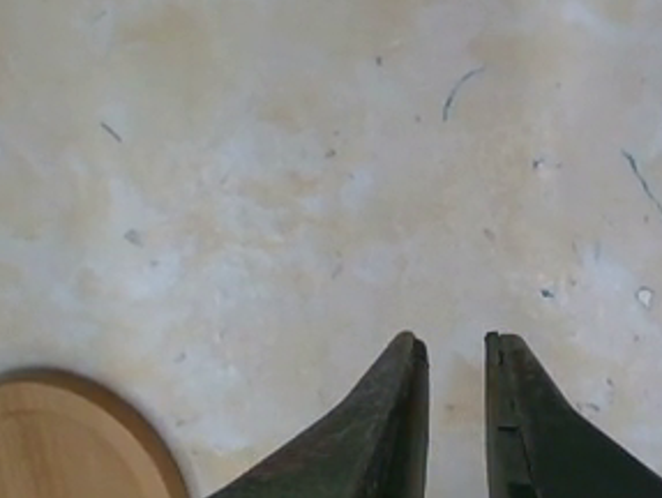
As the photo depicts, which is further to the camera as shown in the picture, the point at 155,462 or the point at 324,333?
the point at 155,462

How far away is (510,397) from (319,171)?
14.9cm

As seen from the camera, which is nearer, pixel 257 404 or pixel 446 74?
pixel 446 74

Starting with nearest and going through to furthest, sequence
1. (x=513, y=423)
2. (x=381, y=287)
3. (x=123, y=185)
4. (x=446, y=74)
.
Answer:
1. (x=513, y=423)
2. (x=446, y=74)
3. (x=381, y=287)
4. (x=123, y=185)

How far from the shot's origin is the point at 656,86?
21.3 centimetres

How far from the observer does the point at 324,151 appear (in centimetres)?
24.9

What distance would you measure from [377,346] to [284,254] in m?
0.037

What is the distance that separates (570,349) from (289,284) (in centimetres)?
8.1

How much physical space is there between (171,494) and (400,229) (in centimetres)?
11.4

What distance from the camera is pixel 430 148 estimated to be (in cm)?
23.8

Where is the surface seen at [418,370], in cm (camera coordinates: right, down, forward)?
(1.3, 1.7, 13.0)

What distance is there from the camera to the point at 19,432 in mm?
303

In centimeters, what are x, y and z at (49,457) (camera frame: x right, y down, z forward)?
(-8.7, 6.5, 30.2)

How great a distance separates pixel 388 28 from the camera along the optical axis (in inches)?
9.21

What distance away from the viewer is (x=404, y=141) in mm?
240

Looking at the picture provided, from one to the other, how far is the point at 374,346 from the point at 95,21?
12.0 centimetres

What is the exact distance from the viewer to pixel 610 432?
9.46 inches

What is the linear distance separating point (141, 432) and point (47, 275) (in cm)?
5.6

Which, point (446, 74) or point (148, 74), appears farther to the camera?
point (148, 74)

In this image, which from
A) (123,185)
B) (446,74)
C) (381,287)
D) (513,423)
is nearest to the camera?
(513,423)

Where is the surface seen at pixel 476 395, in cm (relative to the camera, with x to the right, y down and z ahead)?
(4.1, 4.1, 25.2)

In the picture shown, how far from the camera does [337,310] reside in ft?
0.852

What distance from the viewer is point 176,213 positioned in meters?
0.270
